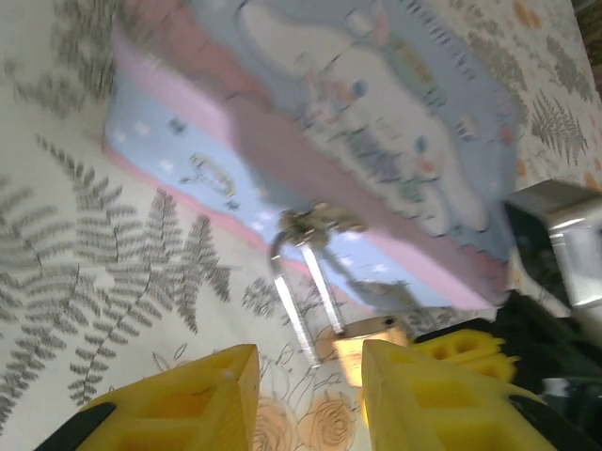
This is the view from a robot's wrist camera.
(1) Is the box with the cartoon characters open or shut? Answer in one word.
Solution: Shut
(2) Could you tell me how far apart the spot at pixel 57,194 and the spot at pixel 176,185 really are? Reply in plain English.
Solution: Just about 1.7 in.
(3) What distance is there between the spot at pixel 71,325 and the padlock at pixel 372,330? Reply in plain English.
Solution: Around 4.5 in.
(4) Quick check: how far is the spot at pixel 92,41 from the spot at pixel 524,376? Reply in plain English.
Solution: ~8.9 in
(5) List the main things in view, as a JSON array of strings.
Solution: ["cartoon box", "padlock", "patterned tablecloth", "yellow gripper fingers"]
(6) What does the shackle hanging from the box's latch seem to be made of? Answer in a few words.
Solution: Shiny metal
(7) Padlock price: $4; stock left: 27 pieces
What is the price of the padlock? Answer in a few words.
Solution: $4
